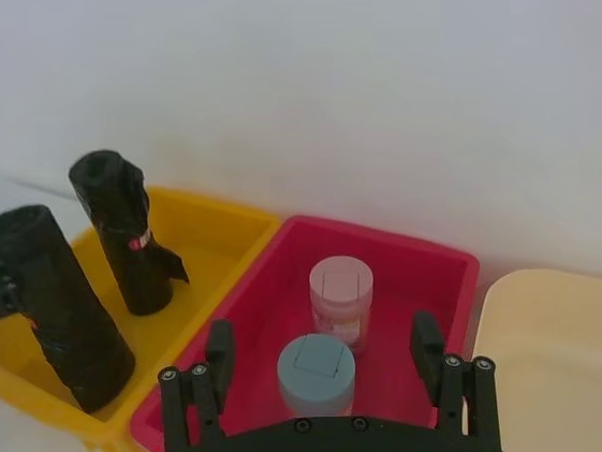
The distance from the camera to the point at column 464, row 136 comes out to 318 mm.
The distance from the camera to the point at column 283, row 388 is 259 mm.
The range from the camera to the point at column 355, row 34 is 309 mm.
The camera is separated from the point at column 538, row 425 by 310 mm.
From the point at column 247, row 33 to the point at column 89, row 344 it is 270 mm.
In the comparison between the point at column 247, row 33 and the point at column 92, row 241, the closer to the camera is the point at column 247, row 33.
